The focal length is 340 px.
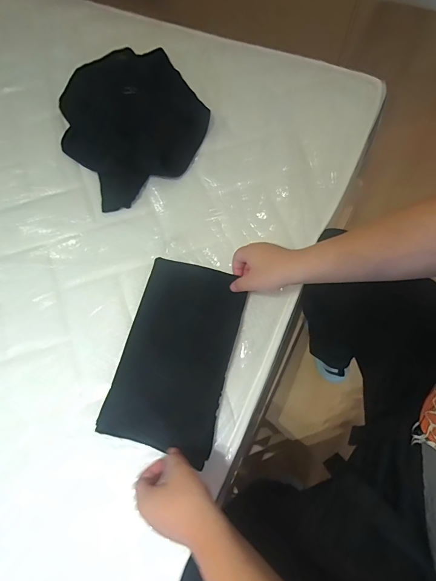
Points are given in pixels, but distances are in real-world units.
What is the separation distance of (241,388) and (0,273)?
18.50 inches

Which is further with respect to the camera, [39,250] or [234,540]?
[39,250]

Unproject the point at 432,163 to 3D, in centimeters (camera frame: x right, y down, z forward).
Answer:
(109.3, -64.9, 172.1)

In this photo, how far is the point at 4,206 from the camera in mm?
649

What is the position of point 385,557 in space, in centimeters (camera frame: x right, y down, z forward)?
(19.1, 30.6, 38.6)

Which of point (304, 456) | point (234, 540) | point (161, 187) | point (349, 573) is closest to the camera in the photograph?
point (234, 540)

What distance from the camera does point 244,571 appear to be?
1.091ft

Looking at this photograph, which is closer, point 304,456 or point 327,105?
point 327,105

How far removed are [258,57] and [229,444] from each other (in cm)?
78.6

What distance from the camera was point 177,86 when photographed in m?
0.713

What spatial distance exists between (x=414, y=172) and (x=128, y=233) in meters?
1.705

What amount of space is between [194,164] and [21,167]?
0.341 m

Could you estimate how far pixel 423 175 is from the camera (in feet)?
5.755

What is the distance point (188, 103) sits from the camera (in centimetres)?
69.9

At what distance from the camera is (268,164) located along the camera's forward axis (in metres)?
0.651

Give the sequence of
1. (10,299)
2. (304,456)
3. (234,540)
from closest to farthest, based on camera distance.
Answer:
(234,540)
(10,299)
(304,456)

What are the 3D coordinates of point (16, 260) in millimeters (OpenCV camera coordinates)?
(-364, -54, 611)

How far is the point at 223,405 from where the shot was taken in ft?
1.748

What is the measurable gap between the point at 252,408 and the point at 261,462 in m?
0.466

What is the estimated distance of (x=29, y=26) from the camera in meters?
0.766

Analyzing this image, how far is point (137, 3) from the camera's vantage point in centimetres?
135.5

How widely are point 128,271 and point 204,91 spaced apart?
421 millimetres

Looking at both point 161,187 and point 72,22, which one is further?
point 72,22
